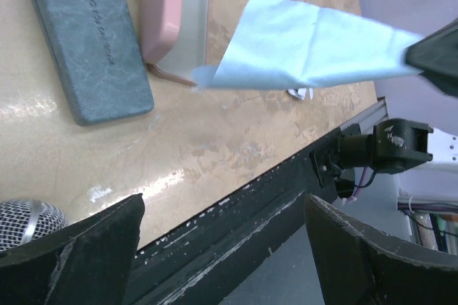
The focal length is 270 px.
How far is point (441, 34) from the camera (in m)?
0.195
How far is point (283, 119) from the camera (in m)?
0.444
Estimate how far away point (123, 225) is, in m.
0.118
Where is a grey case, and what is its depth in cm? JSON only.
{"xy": [88, 31], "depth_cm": 21.9}
